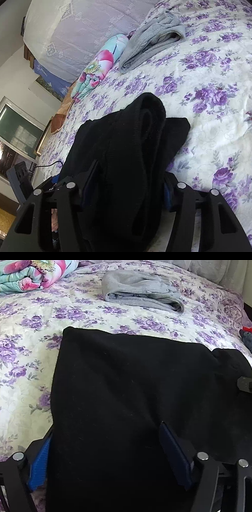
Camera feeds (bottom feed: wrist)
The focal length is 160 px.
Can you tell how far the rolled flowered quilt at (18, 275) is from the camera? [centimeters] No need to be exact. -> Approximately 28 centimeters.
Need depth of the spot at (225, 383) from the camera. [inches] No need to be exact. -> I'd estimate 6 inches.
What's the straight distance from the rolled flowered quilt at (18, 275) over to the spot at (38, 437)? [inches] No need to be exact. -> Looks like 18 inches.
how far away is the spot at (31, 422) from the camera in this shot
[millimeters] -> 115 millimeters from the camera.
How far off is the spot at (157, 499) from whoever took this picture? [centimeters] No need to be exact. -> The camera is 8 centimeters from the spot at (157, 499).
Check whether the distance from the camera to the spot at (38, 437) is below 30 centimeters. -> yep
